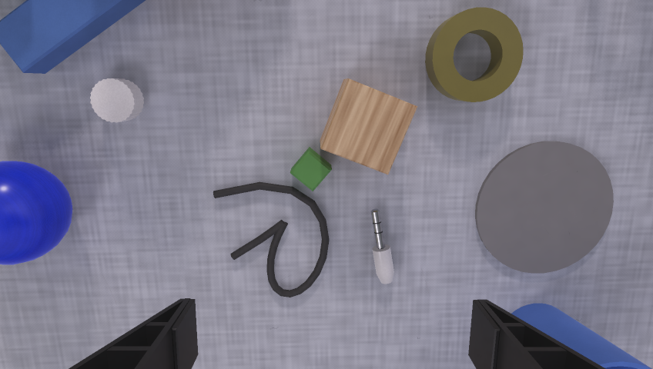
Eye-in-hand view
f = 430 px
The straight-line distance between the coaster at pixel x=544, y=207 and the plug at pixel x=381, y=251 is 12.5 cm.
The camera is separated from the point at x=305, y=223 by 32.0 cm.
The picture puts the ball at pixel x=31, y=211 at a depth of 25.8 cm.
In this image, the depth of the cube at pixel x=311, y=169 is roughly 29.0 cm.
The distance from the camera to the coaster at pixel x=544, y=207 is 31.8 cm.
The distance from the camera to the plug at pixel x=381, y=251 comes out to 31.2 cm.
The scene depth at the cap at pixel x=116, y=100 is 28.1 cm.
The point at x=298, y=197 is at a depth of 31.0 cm.
